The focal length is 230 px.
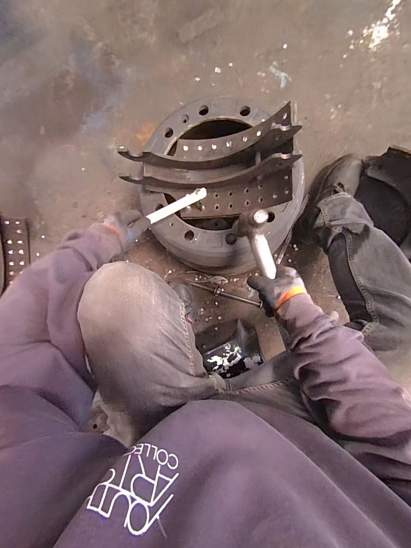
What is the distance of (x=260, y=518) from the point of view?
7.87 inches

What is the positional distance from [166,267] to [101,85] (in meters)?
0.778

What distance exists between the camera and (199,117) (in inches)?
23.27

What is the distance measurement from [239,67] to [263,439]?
1.137 m

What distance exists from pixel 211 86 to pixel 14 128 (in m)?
0.835

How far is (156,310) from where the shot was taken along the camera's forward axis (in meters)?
0.310

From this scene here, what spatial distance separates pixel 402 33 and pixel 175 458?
1379 mm

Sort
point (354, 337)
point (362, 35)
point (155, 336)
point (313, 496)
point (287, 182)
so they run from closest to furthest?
point (313, 496) < point (155, 336) < point (354, 337) < point (287, 182) < point (362, 35)

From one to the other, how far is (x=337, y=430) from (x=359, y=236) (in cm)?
41.2

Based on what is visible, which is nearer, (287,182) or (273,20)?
(287,182)

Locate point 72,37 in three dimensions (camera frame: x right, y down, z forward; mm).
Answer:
(-545, -971, 949)

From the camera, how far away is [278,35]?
852 mm

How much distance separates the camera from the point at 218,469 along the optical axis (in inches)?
9.37

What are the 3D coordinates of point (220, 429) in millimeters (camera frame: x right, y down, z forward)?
(19, 193, 287)

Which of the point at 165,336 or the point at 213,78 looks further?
the point at 213,78

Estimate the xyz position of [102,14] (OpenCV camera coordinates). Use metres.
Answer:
(-0.419, -1.060, 0.945)

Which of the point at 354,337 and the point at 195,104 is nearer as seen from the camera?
the point at 354,337

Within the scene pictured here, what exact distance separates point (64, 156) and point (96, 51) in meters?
0.449

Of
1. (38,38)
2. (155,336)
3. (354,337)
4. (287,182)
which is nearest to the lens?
(155,336)

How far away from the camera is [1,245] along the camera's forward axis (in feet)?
2.650

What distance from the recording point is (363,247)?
52.2 cm

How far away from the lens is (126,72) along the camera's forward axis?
913mm

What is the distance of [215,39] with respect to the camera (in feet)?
2.911
